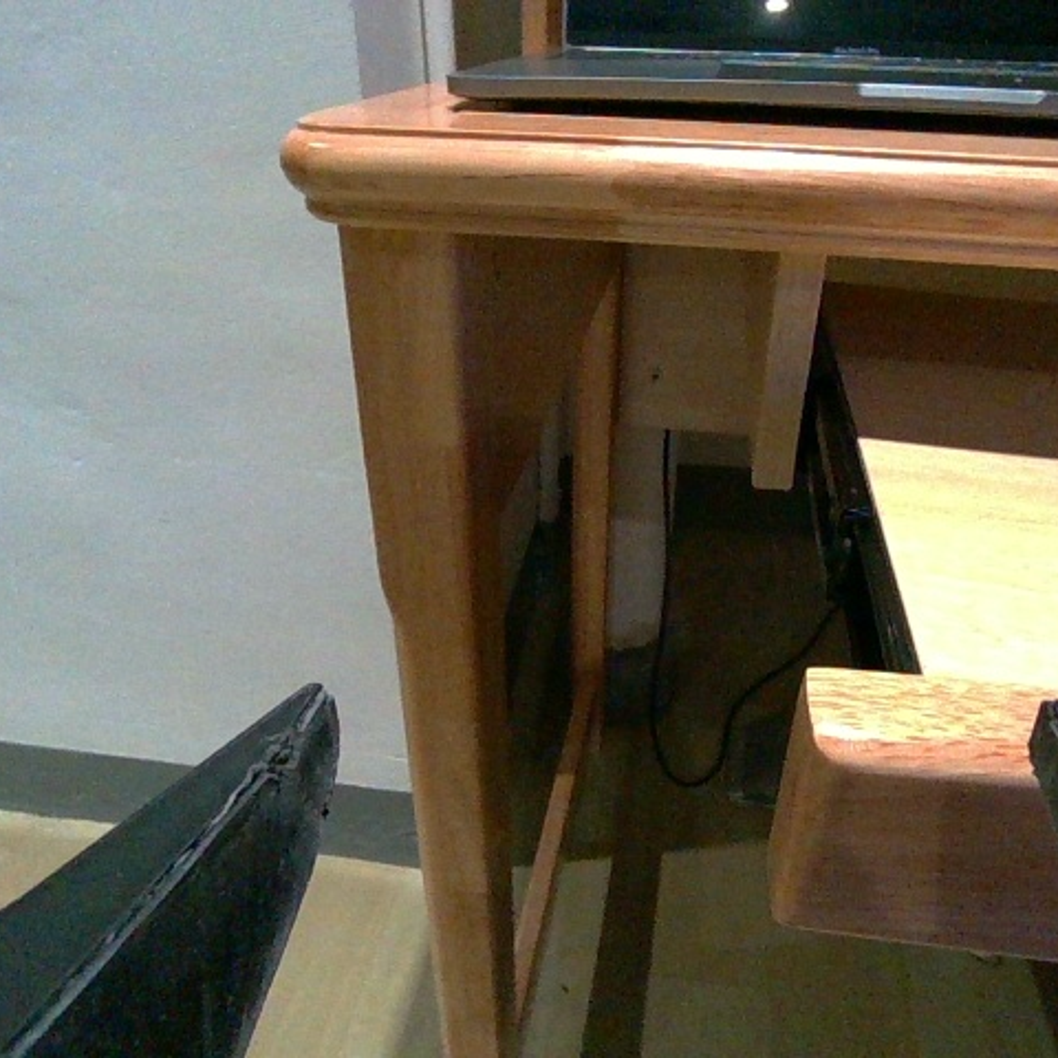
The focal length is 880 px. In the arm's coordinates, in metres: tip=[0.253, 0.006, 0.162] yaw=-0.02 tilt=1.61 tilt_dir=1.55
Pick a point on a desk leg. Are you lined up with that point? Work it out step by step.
Desk leg: pixel (441, 664)
Where the gripper would land if lowered vertically: (660, 956)
Offset right in the image ≈ -0.070 m
Offset up in the image ≈ 0.218 m
Image right, in the arm's axes = (cos(yaw), sin(yaw)) = (cos(-0.02), sin(-0.02)) = (1.000, -0.020)
Image up, in the arm's axes = (-sin(yaw), cos(yaw)) = (0.020, 1.000)
Move = offset right × image right + offset up × image up = -0.070 × (1.000, -0.020) + 0.218 × (0.020, 1.000) = (-0.066, 0.219) m
Target = tip + move = (0.253, 0.006) + (-0.066, 0.219) = (0.187, 0.225) m
Length of the move = √((-0.066)² + 0.219²) = 0.229 m
Lined up (within 0.02 m)? 0.229 ≥ 0.02, so no
